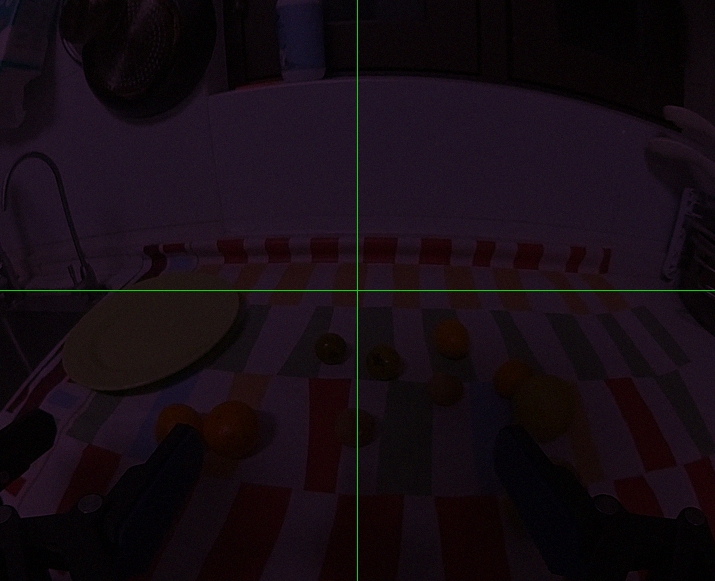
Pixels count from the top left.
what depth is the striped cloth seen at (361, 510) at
approximately 20.0 cm

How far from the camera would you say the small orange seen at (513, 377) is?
approximately 26.9 cm

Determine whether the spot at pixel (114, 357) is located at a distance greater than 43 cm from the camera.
no

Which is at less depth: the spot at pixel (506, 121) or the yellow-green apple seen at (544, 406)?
the yellow-green apple seen at (544, 406)

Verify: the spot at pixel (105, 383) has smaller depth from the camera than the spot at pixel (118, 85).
yes

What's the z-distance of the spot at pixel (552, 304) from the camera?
approximately 40.5 cm

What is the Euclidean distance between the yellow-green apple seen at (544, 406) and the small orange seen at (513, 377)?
approximately 4.7 cm

